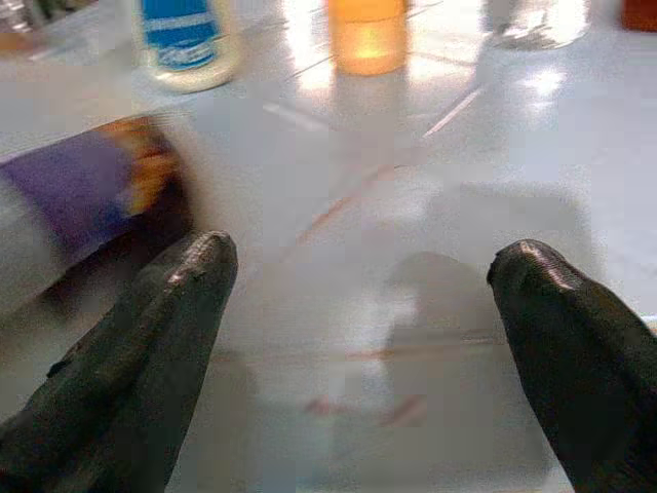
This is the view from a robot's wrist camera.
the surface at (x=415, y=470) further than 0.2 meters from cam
No
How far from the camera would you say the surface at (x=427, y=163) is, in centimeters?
About 17.1 centimeters from the camera.
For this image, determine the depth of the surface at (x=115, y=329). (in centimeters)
6.3 centimeters.
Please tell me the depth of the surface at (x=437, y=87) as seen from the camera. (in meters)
Somewhere near 0.230 meters.
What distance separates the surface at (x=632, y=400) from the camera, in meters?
I'd say 0.059 meters.
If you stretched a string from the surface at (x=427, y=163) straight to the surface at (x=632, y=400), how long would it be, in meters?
0.125 meters
